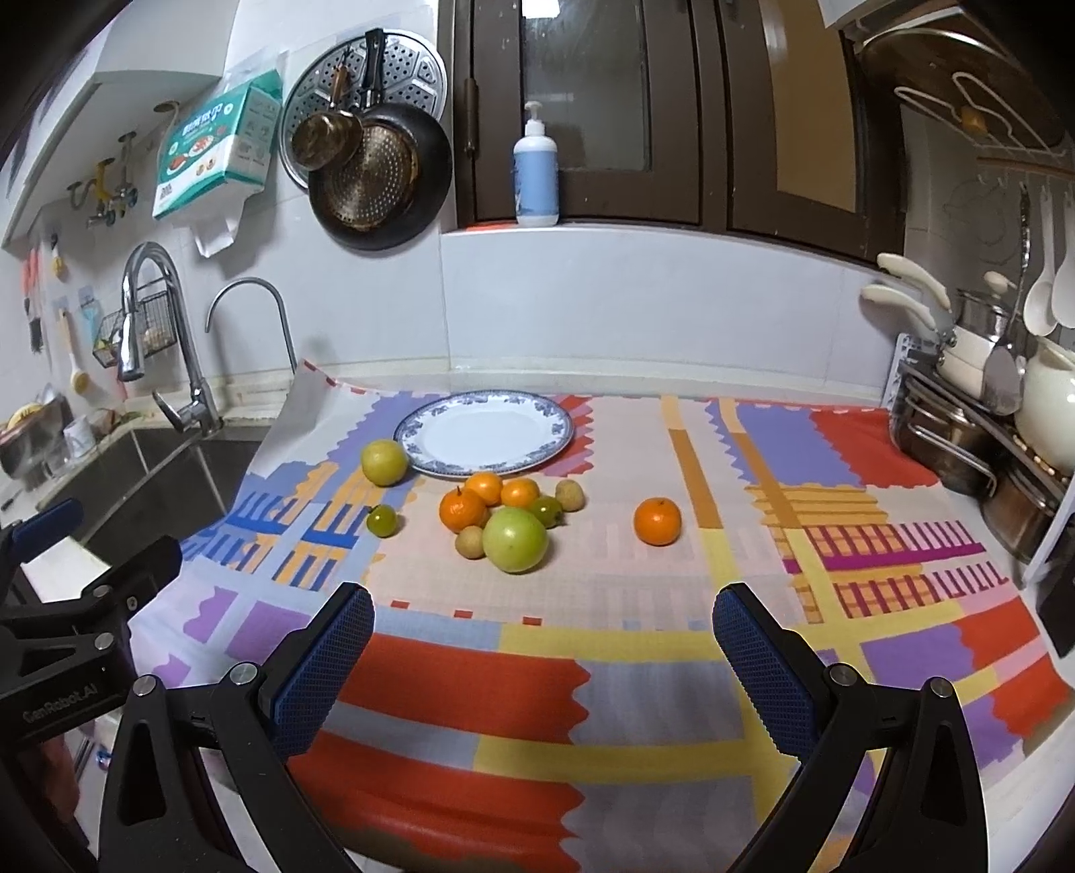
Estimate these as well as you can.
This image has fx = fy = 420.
Please determine how far apart the lone orange at (657, 521) and the big green apple at (514, 539) are. Say it as you would aloud. One hundred sixteen millimetres
Please determine how far apart the soap bottle at (536, 172) and the small green fruit at (381, 521) are. Say it as you would aloud. Four hundred sixty millimetres
Please determine how far apart the yellow-green fruit at (383, 462) and the empty blue-rimmed white plate at (431, 454) are. Say it as you would aloud. Seventy-six millimetres
Would the lone orange go between two walls 100 millimetres apart? Yes
Estimate the camera's range to the yellow-green fruit at (383, 462). Say it as you would aloud. Three hundred ninety-five millimetres
What's the minimum gripper opening that fits around the big green apple? Say it as you would aloud. Fifty millimetres
What distance is the soap bottle from the camera at? Say it as you would aloud. Four hundred forty-three millimetres
